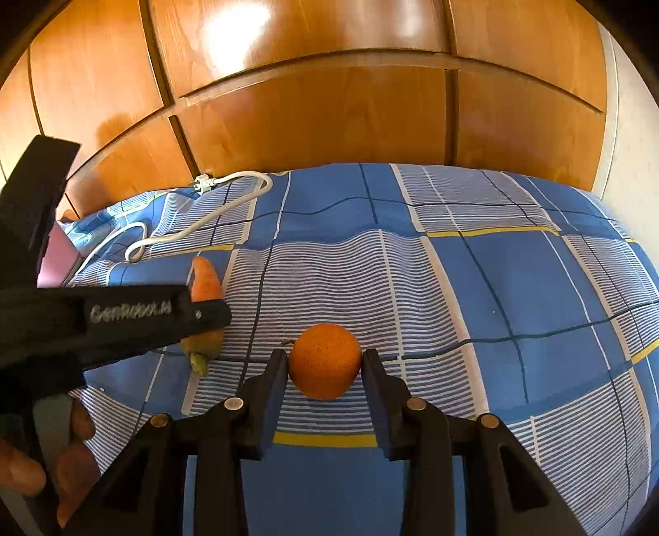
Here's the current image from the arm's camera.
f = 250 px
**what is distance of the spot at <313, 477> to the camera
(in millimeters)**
100

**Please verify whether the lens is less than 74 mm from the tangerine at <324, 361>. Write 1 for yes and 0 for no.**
0

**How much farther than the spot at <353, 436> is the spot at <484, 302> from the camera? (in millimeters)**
38

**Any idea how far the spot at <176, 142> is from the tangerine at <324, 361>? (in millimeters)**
392

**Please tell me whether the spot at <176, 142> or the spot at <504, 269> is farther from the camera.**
spot at <176, 142>

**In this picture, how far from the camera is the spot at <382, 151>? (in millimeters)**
312

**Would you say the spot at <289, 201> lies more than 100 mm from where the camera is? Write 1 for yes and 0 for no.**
1

